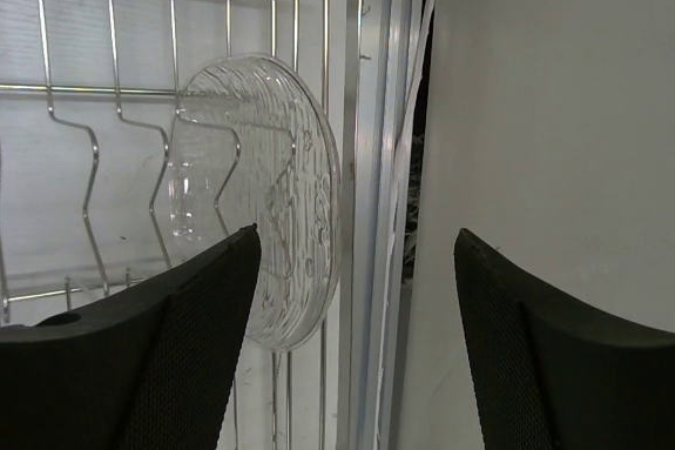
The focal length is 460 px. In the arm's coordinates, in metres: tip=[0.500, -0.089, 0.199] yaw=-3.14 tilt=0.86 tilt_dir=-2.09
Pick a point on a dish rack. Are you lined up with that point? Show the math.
Dish rack: at (94, 68)
Going straight down, the gripper lands at: (225, 169)
Gap right in the picture ≈ -0.071 m
Gap up in the picture ≈ 0.062 m
Picture right, in the arm's axes = (cos(yaw), sin(yaw)) = (cos(-3.14), sin(-3.14)) = (-1.000, -0.002)
Picture up, in the arm's axes = (-sin(yaw), cos(yaw)) = (0.002, -1.000)
Move = gap right × picture right + gap up × picture up = -0.071 × (-1.000, -0.002) + 0.062 × (0.002, -1.000) = (0.071, -0.062) m
Goal = tip + move = (0.500, -0.089) + (0.071, -0.062) = (0.571, -0.151) m
Length of the move = √(0.071² + (-0.062)²) = 0.094 m
Lined up (within 0.02 m)? 0.094 ≥ 0.02, so no
